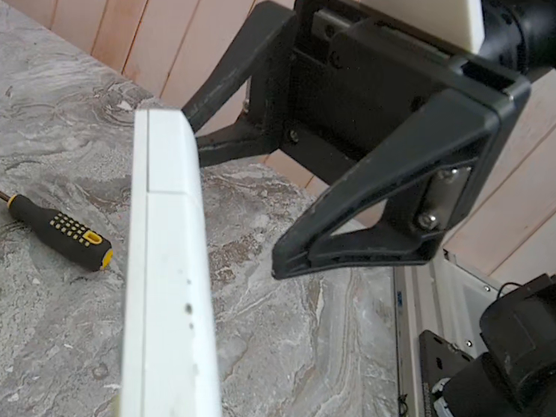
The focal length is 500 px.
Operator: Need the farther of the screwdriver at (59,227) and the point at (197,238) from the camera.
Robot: The farther one is the screwdriver at (59,227).
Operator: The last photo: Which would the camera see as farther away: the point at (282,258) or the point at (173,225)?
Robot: The point at (282,258) is the more distant one.
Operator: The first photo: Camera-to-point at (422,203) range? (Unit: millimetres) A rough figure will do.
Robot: It's roughly 213 mm from the lens.
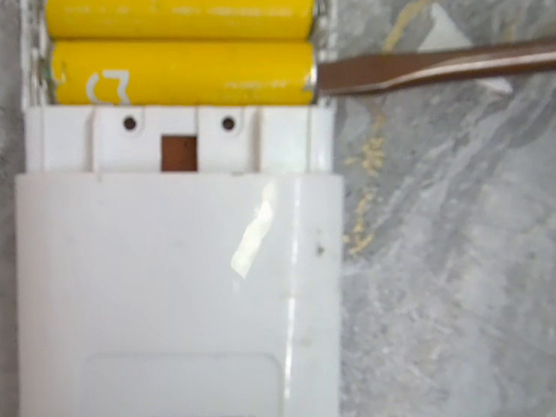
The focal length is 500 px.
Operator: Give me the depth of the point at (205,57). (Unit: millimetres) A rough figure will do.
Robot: Maybe 81 mm.
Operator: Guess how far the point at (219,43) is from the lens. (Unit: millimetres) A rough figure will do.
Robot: About 82 mm from the camera.
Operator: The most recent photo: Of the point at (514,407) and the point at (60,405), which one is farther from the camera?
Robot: The point at (514,407) is further away.
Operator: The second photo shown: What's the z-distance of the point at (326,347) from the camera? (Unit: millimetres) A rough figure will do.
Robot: 82 mm from the camera.
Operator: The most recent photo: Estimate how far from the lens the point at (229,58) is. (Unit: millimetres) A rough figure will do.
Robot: About 82 mm.
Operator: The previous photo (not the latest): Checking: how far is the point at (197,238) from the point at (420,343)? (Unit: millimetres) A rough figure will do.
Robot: They're about 507 mm apart.
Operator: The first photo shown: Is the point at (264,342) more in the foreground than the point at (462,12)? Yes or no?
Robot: No.
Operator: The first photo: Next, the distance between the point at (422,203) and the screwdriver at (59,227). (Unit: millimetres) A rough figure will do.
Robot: Somewhere around 284 mm.
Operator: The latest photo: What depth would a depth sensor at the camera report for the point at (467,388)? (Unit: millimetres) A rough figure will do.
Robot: That's 103 mm.
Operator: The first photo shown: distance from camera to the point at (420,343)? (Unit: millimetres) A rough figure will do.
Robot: About 563 mm from the camera.
